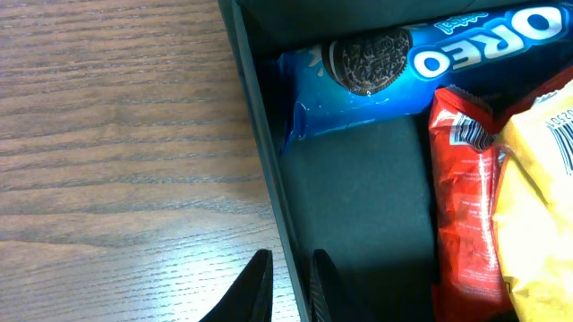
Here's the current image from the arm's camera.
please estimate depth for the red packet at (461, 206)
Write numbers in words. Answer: Thirteen centimetres
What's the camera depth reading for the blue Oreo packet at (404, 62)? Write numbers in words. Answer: Thirteen centimetres
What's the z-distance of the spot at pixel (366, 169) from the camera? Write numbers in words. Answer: Seventeen centimetres
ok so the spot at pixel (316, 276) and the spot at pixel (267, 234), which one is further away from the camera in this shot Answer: The spot at pixel (267, 234)
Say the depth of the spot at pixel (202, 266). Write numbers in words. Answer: Seventeen centimetres
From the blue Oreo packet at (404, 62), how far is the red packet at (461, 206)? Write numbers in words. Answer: Seven centimetres
